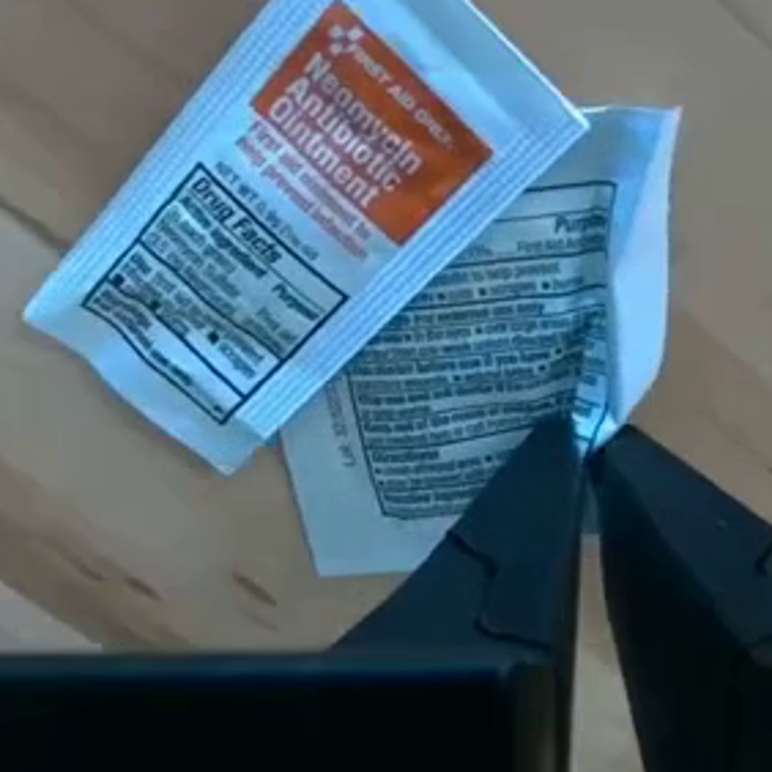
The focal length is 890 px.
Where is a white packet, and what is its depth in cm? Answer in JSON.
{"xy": [370, 124], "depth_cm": 10.4}
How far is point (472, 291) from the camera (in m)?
0.113
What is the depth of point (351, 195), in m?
0.107
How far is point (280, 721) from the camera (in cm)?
3.6
